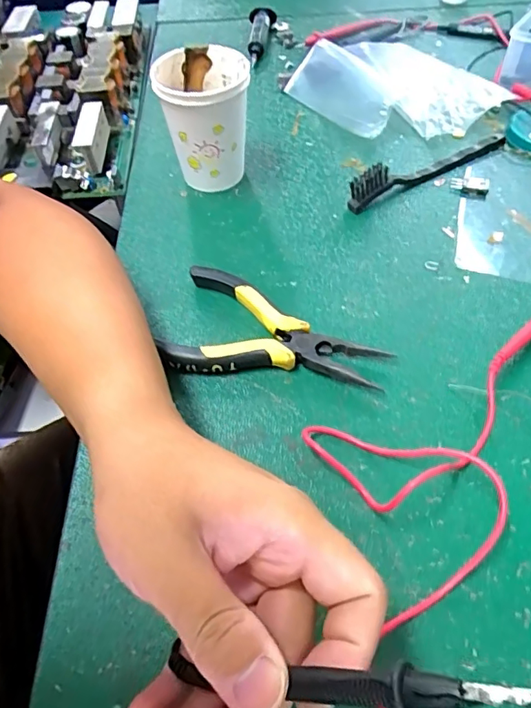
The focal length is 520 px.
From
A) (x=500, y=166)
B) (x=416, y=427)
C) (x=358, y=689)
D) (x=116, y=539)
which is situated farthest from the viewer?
(x=500, y=166)

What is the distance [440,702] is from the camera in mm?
134

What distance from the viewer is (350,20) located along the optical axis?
0.622 metres

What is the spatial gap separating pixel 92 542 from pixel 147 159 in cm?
34.1

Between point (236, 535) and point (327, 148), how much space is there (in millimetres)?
391

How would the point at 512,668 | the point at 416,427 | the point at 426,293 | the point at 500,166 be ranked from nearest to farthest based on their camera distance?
the point at 512,668 → the point at 416,427 → the point at 426,293 → the point at 500,166

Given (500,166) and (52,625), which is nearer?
(52,625)

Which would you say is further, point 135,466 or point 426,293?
point 426,293

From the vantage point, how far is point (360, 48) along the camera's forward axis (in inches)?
21.12

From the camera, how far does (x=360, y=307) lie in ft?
1.187

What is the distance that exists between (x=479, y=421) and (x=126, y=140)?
401 mm

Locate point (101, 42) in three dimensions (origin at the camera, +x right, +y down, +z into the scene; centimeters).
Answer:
(-17.3, -32.9, 54.6)

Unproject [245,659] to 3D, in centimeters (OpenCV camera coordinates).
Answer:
(-0.6, 9.5, 16.0)

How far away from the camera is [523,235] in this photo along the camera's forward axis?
397 mm

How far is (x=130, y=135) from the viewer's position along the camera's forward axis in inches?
19.64

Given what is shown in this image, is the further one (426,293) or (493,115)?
(493,115)

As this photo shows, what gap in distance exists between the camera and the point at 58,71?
515 millimetres

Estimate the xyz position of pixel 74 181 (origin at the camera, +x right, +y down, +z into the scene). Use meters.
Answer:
(-0.161, -0.146, 0.435)

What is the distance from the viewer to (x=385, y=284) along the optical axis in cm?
37.2

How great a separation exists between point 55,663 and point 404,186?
398mm

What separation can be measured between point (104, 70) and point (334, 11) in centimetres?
31.5

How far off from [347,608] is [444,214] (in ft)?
1.089

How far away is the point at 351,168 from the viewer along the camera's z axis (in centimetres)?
45.3
